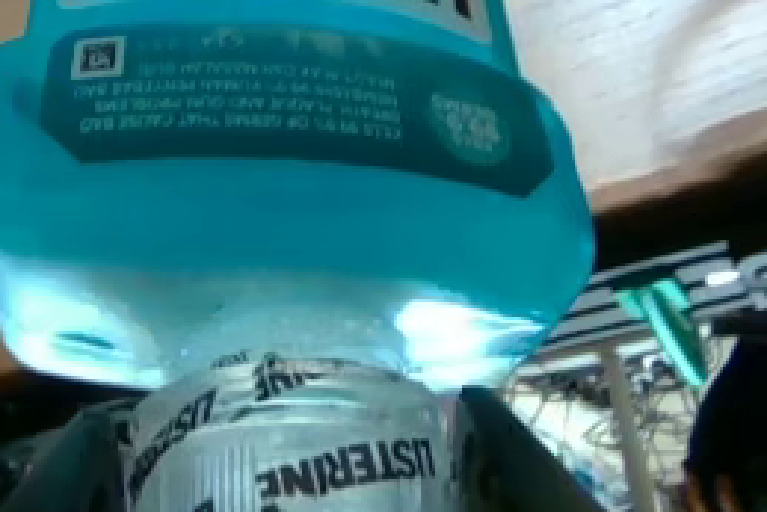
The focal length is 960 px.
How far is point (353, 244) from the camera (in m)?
0.101
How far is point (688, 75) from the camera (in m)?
0.284
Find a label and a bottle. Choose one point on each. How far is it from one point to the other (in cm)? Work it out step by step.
Label: at (164, 90), depth ≈ 10.7 cm
Bottle: at (276, 164), depth ≈ 10.2 cm
Gap across the image ≈ 1.5 cm
Depth gap = 10.7 - 10.2 = 0.5 cm
Total distance = √(gap across the image² + depth gap²) = √(1.5² + 0.5²) = 1.6 cm
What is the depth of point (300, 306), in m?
0.100
